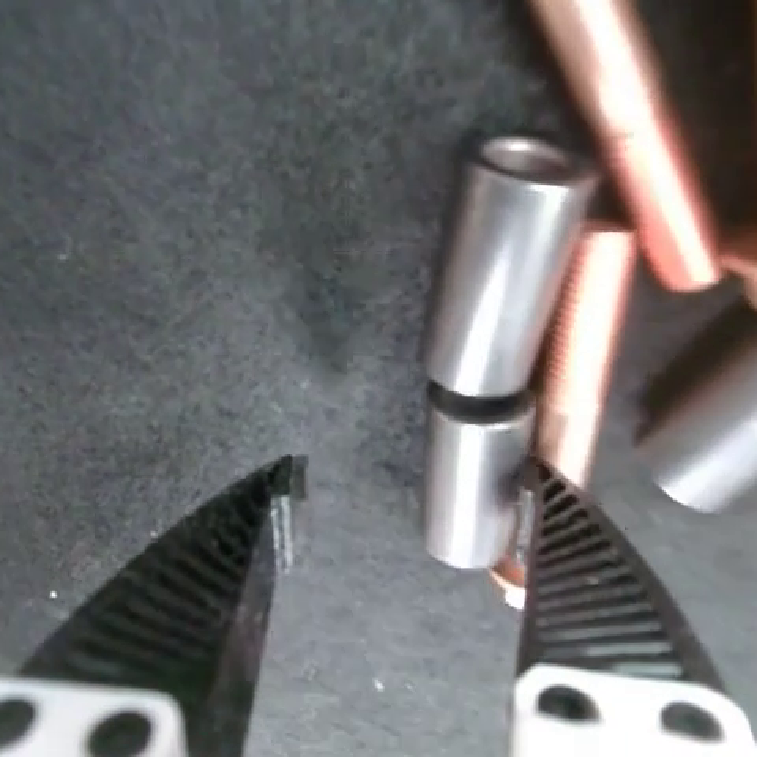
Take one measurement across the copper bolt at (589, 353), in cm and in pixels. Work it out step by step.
Actual size ≈ 1.1 cm
Opposite edges: (548, 344), (614, 359)
Apparent size = √((614 − 548)² + (359 − 344)²) = 68 px
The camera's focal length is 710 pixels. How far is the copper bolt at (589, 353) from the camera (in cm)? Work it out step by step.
Distance from the camera = focal length × actual size ÷ apparent size = 710 × 1.1 ÷ 68 = 11.5 cm
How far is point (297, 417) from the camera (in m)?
0.14
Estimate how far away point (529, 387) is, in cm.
12.7
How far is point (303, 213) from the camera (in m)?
0.12
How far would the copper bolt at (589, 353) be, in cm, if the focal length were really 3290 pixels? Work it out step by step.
Distance from the camera = focal length × actual size ÷ apparent size = 3290 × 1.1 ÷ 68 = 53.2 cm
